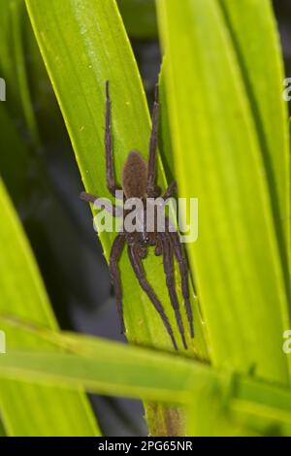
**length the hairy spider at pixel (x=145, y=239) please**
roughly 0.047 meters

